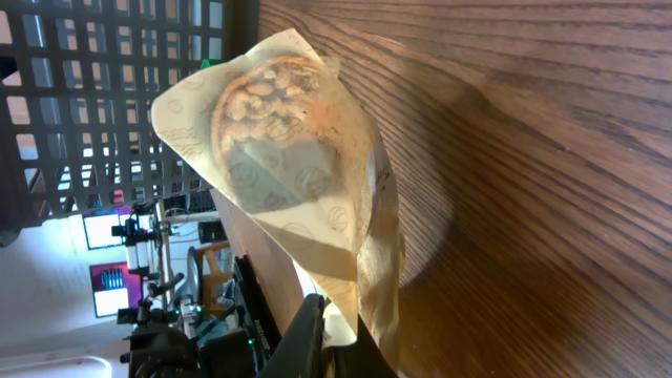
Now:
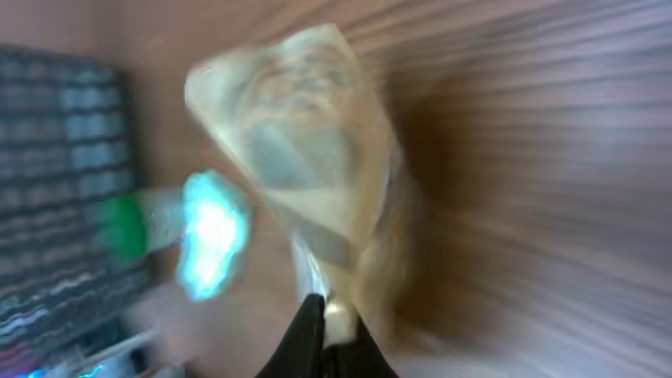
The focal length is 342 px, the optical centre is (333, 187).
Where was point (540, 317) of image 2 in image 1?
out of view
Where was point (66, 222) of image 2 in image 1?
[146, 80]
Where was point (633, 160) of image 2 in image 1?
out of view
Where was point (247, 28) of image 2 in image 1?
out of view
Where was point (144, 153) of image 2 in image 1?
[238, 23]
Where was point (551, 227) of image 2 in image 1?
out of view
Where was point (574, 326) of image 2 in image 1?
out of view
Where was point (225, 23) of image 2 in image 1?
out of view
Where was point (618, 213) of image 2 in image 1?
out of view
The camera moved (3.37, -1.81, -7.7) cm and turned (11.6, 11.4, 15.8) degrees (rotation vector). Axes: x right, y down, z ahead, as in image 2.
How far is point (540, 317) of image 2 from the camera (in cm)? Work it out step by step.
In image 1: out of view, so can't triangulate
Depth by eye ≈ 16.0 cm
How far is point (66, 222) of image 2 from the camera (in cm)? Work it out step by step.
In image 1: (146, 80)
Lens distortion: small
Corrected for the turn = (146, 80) rotated by (-11.6, -11.4, -15.8) degrees = (37, 212)
Disparity in x = 37 - 66 = -29 px
Pixels from centre = 37 - 333 = -296 px
Depth = (focal length · move right - pixels from centre · move ahead) / disparity = (342 · 3.37 - (-296) · (-7.7)) / (-29) = (1152.54 - 2279.2) / (-29) = -1126.66 / (-29) = 38.9 cm
